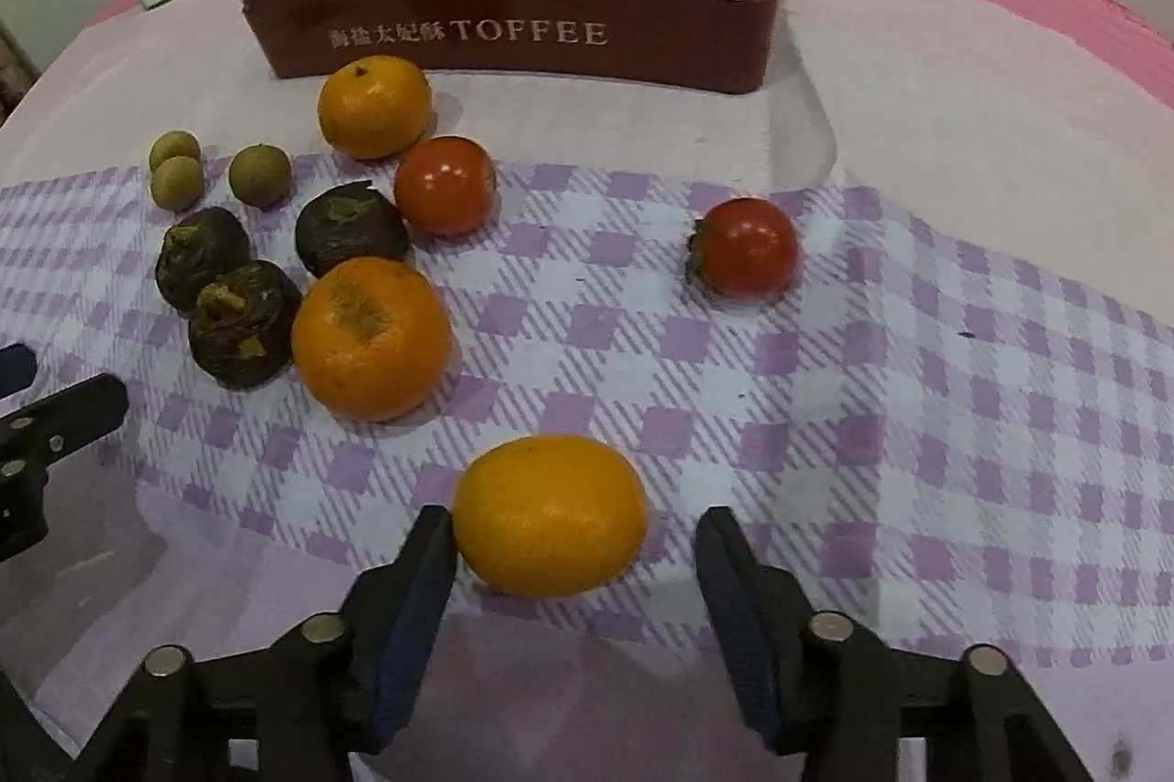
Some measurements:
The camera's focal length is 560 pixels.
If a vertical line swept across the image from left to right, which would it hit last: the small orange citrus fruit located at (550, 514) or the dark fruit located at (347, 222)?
The small orange citrus fruit.
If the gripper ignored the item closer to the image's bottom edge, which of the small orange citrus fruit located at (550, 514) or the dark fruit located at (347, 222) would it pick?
The dark fruit.
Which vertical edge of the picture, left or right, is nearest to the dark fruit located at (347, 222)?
Left.
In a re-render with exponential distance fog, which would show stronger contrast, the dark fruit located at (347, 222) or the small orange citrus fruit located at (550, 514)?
The small orange citrus fruit.
